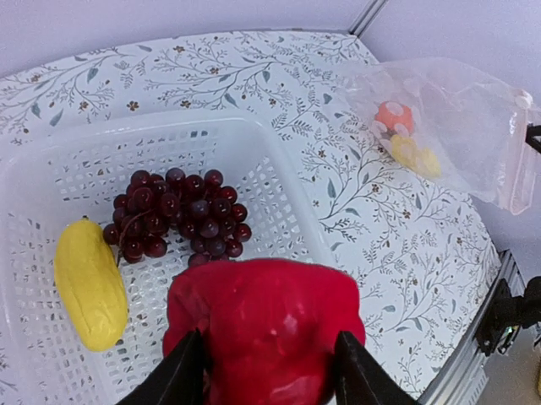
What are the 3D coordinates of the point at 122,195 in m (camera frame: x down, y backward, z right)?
(-0.004, -0.261, -0.144)

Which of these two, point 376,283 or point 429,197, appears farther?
point 429,197

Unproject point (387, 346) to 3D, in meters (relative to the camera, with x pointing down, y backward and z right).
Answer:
(0.204, -0.340, 0.165)

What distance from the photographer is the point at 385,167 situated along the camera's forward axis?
0.477 m

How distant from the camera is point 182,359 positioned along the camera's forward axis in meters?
0.072

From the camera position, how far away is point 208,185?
0.289m

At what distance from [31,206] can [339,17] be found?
74.3cm

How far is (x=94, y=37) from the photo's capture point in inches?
13.75

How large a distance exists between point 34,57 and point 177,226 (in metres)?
0.366

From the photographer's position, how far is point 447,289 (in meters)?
0.424

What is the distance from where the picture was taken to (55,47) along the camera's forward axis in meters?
0.316

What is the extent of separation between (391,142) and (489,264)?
378mm

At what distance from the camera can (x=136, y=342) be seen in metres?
0.241

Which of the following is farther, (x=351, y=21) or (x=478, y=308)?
(x=351, y=21)

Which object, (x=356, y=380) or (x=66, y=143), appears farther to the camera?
(x=66, y=143)

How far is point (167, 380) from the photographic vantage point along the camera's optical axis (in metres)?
0.062

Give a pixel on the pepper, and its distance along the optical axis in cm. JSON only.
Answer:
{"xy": [266, 321], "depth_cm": 8.4}

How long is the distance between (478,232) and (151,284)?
2.132 ft
